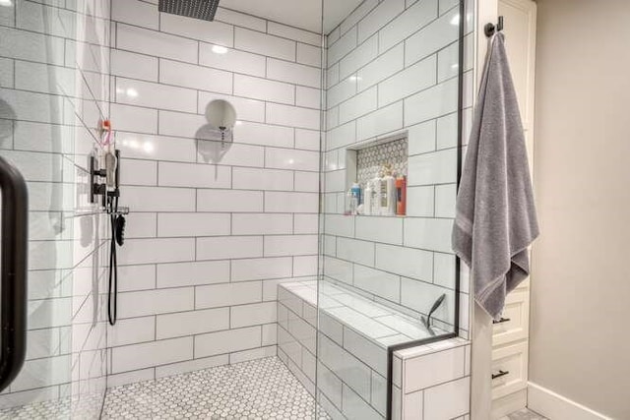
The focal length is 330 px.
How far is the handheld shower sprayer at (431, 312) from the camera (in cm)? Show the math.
Opposite edges: (443, 293), (431, 335)
True size ≈ 18.1 cm
Size in the image = sqrt((443 - 431)^2 + (335 - 293)^2) = 44 px
Depth = focal length * true size / size in the image = 330 * 18.1 / 44 = 135.8 cm
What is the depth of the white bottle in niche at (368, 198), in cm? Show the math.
Opposite edges: (369, 181), (367, 215)
True size ≈ 17.3 cm
Size in the image = sqrt((369 - 367)^2 + (215 - 181)^2) = 34 px
Depth = focal length * true size / size in the image = 330 * 17.3 / 34 = 167.9 cm
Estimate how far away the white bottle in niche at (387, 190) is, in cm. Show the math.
Opposite edges: (388, 166), (388, 215)
True size ≈ 23.8 cm
Size in the image = 215 - 166 = 49 px
Depth = focal length * true size / size in the image = 330 * 23.8 / 49 = 160.3 cm
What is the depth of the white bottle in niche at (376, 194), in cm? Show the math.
Opposite edges: (377, 174), (376, 214)
True size ≈ 20.7 cm
Size in the image = sqrt((377 - 376)^2 + (214 - 174)^2) = 40 px
Depth = focal length * true size / size in the image = 330 * 20.7 / 40 = 170.8 cm
